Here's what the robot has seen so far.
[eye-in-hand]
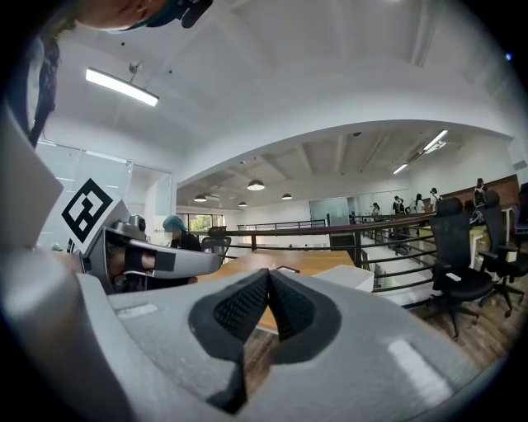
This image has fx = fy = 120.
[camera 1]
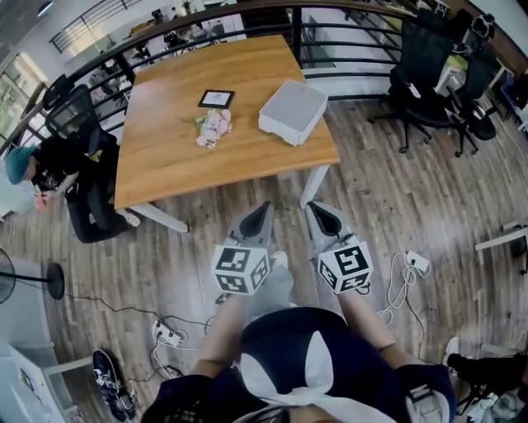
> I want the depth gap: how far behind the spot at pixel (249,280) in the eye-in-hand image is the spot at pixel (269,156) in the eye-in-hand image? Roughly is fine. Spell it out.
three hundred ninety-two centimetres
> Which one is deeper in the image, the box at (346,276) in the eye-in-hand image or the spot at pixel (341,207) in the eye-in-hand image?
the spot at pixel (341,207) in the eye-in-hand image
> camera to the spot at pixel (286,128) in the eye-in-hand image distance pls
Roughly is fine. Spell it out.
one hundred fifty-seven centimetres
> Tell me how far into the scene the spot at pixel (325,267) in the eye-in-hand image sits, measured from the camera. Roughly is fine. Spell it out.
seventy-seven centimetres
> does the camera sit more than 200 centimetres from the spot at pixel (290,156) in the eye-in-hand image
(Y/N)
Y
